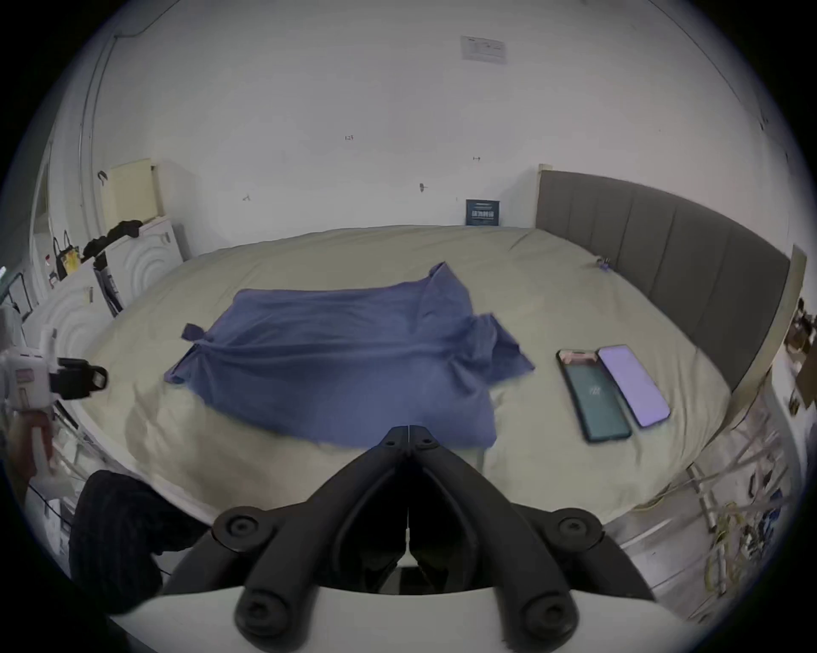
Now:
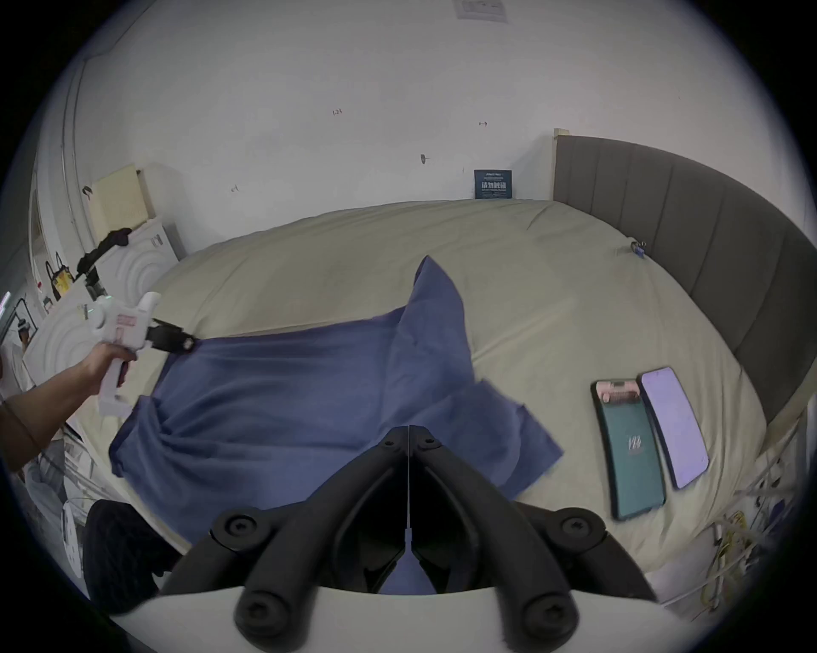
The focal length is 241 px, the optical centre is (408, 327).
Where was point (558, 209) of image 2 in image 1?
[538, 235]
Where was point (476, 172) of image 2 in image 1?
[468, 202]
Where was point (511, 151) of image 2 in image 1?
[499, 184]
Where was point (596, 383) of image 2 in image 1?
[560, 351]
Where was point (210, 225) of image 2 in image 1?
[218, 230]
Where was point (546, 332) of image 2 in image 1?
[520, 319]
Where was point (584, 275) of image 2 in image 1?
[554, 283]
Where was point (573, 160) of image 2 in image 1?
[553, 193]
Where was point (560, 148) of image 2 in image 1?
[543, 181]
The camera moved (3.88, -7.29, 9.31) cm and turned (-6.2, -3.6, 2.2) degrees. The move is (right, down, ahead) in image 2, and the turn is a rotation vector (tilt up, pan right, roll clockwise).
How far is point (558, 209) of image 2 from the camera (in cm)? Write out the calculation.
In image 1: (538, 235)
Lens distortion: too large to triangulate
Estimated depth ≈ 67.0 cm
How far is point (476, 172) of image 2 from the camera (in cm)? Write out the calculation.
In image 1: (468, 202)
Lens distortion: too large to triangulate
Estimated depth ≈ 90.6 cm
